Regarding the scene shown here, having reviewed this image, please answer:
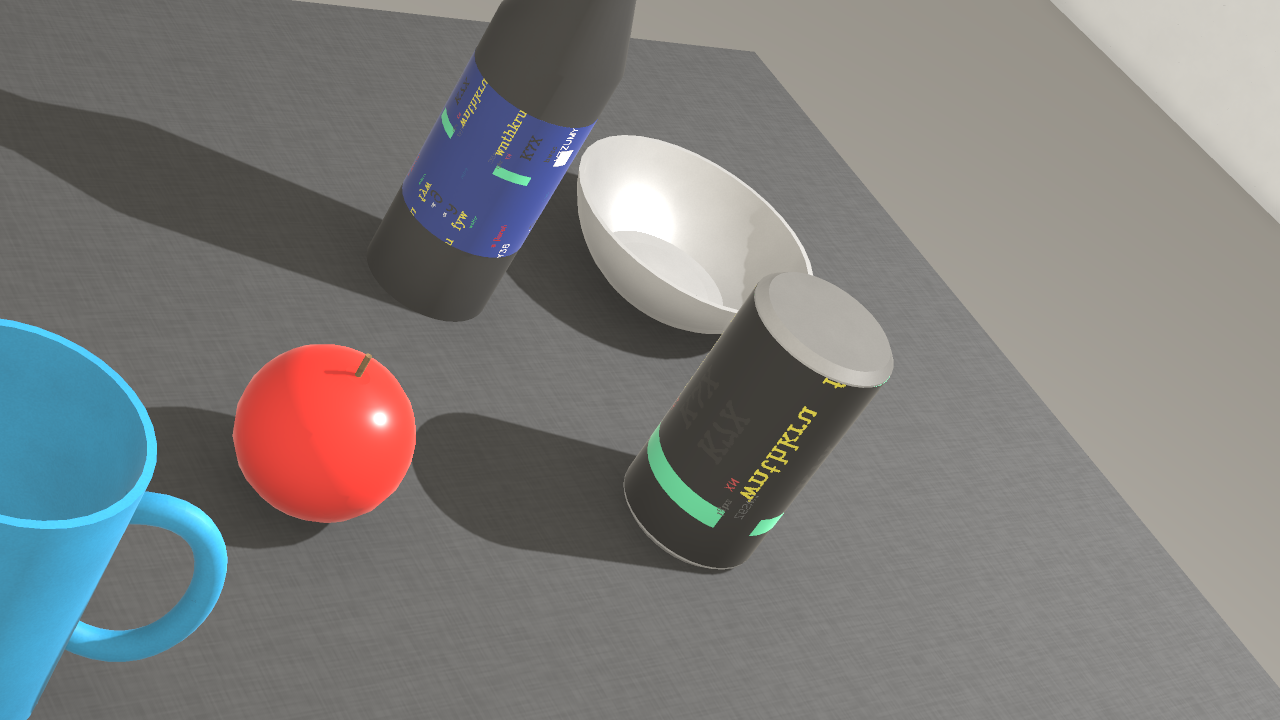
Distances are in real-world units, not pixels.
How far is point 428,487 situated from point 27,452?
0.687ft

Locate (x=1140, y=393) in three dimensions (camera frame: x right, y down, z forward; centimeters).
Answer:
(79.9, 5.4, 313.1)

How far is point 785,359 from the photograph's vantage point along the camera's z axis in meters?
0.777

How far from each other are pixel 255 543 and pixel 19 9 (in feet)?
1.049

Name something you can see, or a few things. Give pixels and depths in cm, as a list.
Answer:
- bowl (679, 231): 102.7 cm

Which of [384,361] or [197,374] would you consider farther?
[384,361]

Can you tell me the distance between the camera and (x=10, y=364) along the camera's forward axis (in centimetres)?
59.6

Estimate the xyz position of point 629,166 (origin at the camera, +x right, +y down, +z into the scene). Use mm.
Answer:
(-5, -100, 1010)

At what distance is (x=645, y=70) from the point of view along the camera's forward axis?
1.167 m

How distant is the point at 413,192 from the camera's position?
858 millimetres

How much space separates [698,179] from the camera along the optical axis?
1028 mm

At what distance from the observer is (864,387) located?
785mm

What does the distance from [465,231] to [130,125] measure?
161 mm

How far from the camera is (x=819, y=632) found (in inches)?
33.56

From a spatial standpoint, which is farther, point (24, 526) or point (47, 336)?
point (47, 336)

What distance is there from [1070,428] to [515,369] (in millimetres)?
2165

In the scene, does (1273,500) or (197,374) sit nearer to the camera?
(197,374)

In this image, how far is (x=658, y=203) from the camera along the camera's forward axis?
1.024m
